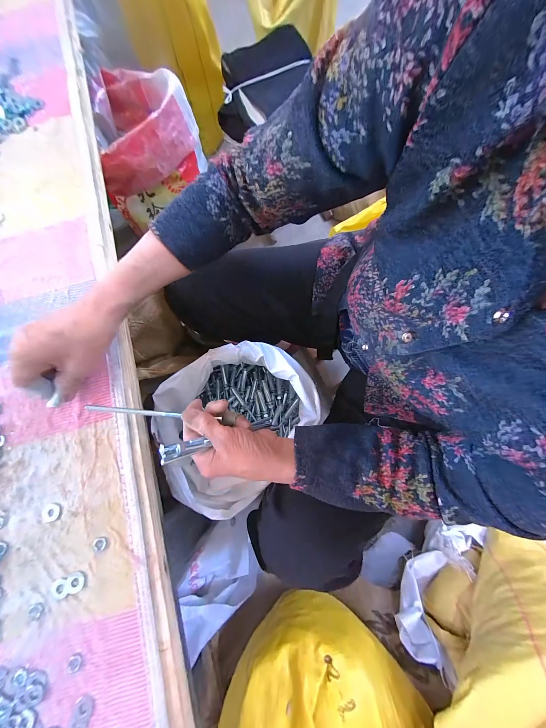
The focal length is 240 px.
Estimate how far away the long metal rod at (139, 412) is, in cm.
27.5
